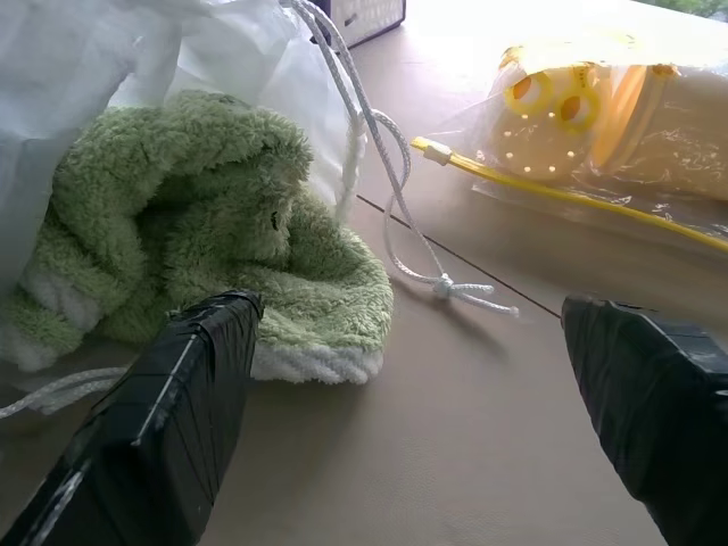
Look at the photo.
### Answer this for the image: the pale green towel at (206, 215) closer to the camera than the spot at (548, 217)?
yes

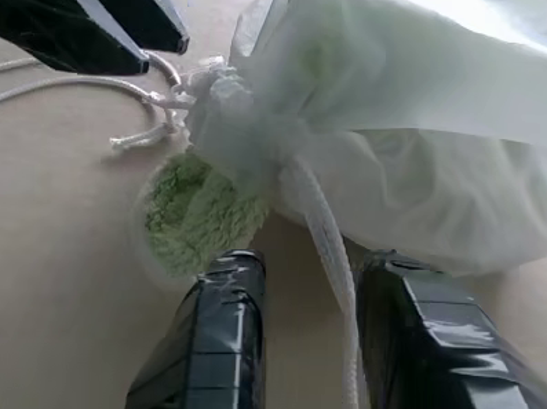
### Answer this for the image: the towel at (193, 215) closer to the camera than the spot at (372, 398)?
no

